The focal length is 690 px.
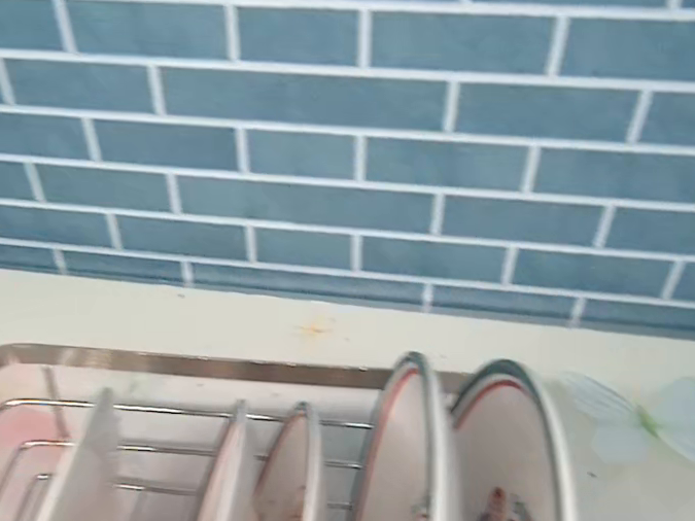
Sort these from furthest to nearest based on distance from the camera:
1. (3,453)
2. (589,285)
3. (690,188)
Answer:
(589,285) → (690,188) → (3,453)

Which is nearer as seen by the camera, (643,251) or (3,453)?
(3,453)

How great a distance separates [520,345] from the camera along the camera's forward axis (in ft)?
1.828

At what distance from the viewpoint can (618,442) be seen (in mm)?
483

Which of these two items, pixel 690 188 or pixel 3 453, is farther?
pixel 690 188

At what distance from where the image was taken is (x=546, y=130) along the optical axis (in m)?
0.528

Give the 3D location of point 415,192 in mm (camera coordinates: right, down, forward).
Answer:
(51, -44, 565)

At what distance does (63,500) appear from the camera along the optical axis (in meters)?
0.220

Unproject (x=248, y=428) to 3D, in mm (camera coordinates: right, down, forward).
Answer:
(-38, 62, 258)

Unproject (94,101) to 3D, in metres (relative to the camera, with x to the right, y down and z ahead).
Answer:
(-0.200, -0.112, 0.557)

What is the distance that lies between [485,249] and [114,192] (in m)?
0.315

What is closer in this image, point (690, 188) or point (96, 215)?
point (690, 188)

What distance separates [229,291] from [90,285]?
125mm

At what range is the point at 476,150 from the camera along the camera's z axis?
54.1cm

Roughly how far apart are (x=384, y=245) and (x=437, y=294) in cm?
6.5

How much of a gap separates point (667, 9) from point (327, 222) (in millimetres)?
266

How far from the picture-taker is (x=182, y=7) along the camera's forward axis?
51.0 centimetres

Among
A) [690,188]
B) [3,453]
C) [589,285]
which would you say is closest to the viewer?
[3,453]

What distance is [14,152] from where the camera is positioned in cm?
59.1

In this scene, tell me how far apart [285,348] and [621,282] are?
277 millimetres

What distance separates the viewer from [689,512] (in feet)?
1.444

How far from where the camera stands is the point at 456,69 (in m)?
0.510

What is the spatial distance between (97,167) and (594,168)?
1.283 feet
